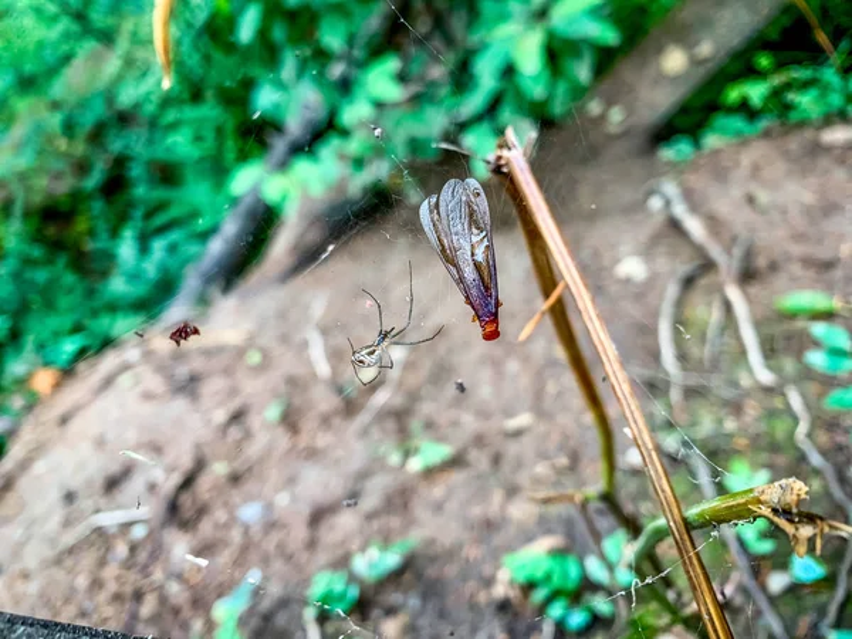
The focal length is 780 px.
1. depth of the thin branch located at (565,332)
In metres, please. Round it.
In camera coordinates, the thin branch located at (565,332) has a depth of 0.10m.
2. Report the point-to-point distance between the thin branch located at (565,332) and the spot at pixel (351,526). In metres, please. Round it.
The thin branch located at (565,332) and the spot at pixel (351,526) sit about 0.06m from each other.
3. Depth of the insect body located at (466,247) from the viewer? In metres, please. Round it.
The range from the camera to the insect body located at (466,247) is 0.09m.
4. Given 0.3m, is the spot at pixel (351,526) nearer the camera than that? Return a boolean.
true
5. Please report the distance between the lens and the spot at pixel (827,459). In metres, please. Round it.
The range from the camera to the spot at pixel (827,459) is 0.14m.
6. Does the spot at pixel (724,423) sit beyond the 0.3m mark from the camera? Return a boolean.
false
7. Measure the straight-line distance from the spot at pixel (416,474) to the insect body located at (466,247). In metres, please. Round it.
A string stretched from the spot at pixel (416,474) to the insect body located at (466,247) would measure 0.08m.
